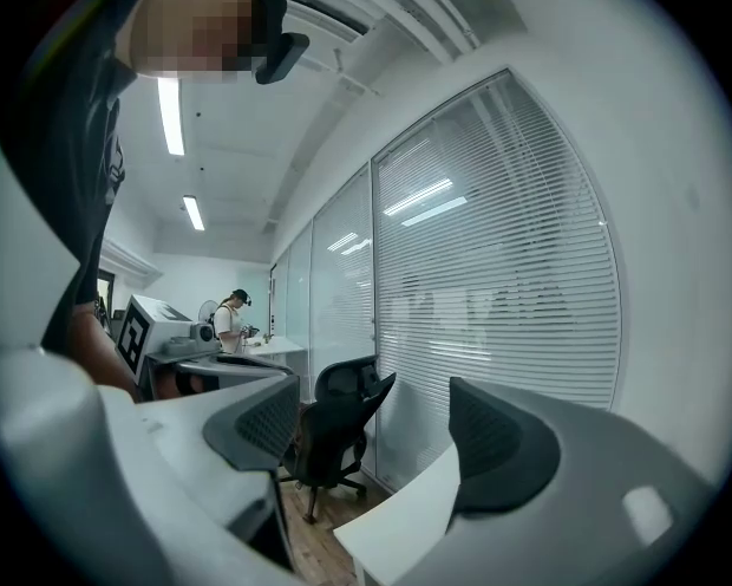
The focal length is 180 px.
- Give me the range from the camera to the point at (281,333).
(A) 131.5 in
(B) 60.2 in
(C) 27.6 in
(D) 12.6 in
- (A) 131.5 in
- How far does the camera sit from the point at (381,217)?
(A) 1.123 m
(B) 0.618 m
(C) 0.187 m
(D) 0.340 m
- (A) 1.123 m
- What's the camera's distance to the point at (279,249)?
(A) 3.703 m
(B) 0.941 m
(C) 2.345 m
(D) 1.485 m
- (A) 3.703 m
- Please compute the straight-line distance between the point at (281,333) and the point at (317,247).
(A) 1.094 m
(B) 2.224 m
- (B) 2.224 m
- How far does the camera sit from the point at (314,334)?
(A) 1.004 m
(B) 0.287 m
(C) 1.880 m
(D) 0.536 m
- (C) 1.880 m
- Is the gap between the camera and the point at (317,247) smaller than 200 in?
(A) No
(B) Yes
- (B) Yes
